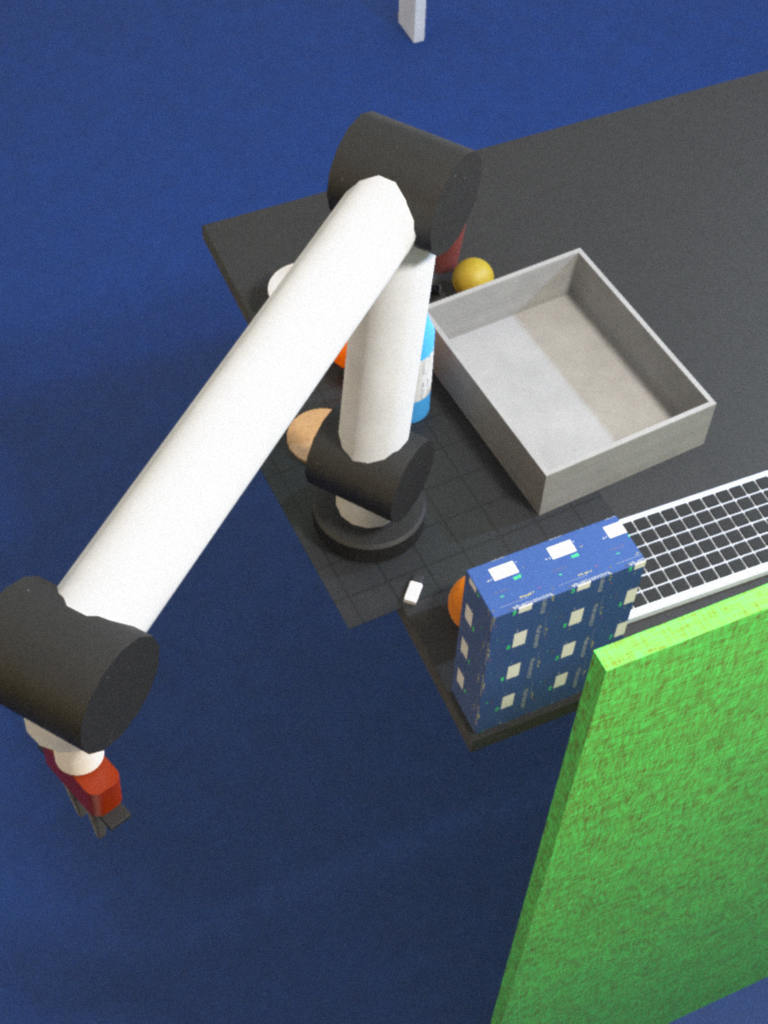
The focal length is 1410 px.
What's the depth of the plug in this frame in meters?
1.64 m.

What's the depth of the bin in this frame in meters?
1.85 m.

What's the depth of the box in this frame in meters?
1.40 m.

